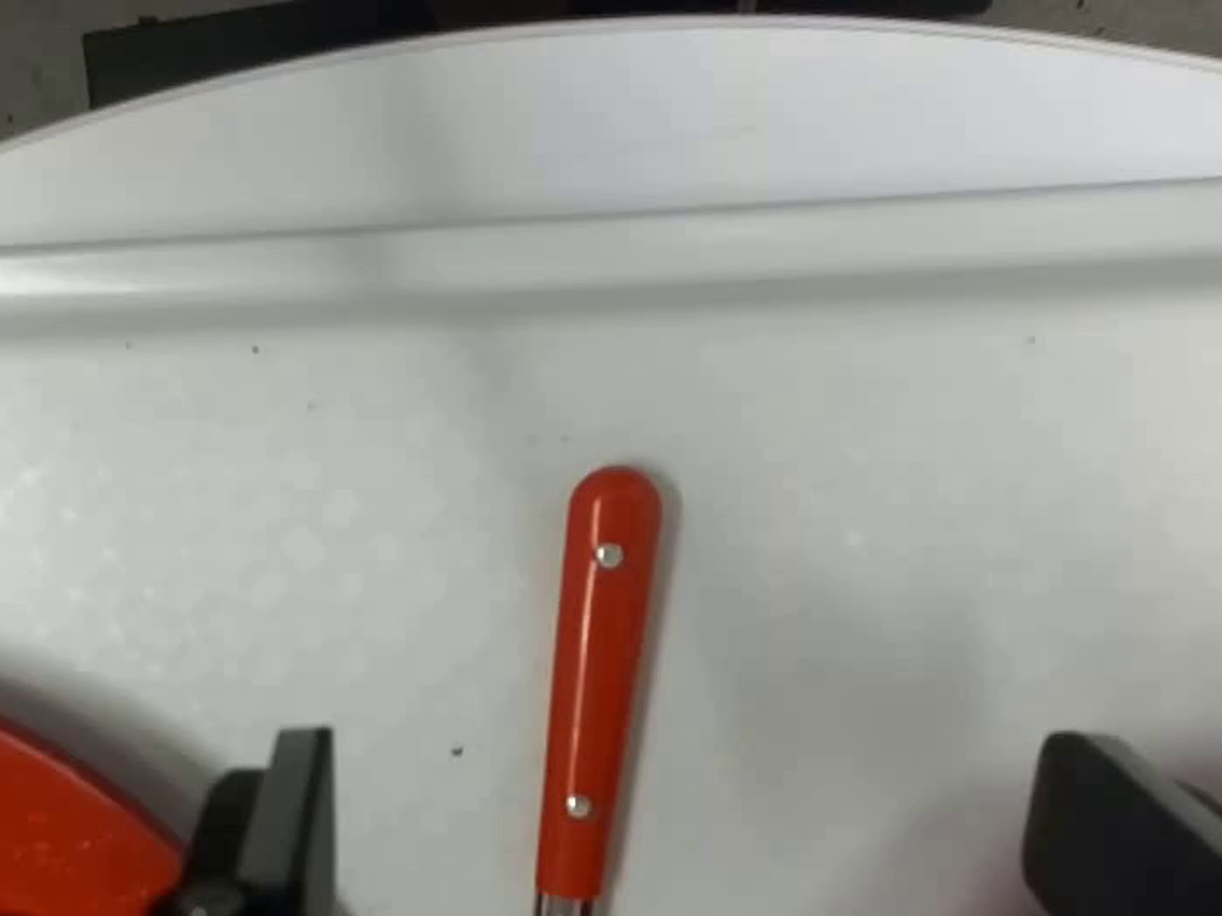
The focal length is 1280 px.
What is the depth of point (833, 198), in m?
0.24
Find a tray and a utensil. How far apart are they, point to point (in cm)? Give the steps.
Tray: pixel (890, 472), depth ≈ 24.9 cm
Utensil: pixel (600, 680), depth ≈ 25.4 cm
Gap across the image ≈ 6.9 cm
Depth gap = 25.4 − 24.9 = 0.5 cm
Straight-line distance = √(gap across the image² + depth gap²) = √(6.9² + 0.5²) = 6.9 cm
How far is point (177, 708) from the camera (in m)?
0.28
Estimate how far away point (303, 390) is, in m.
0.26
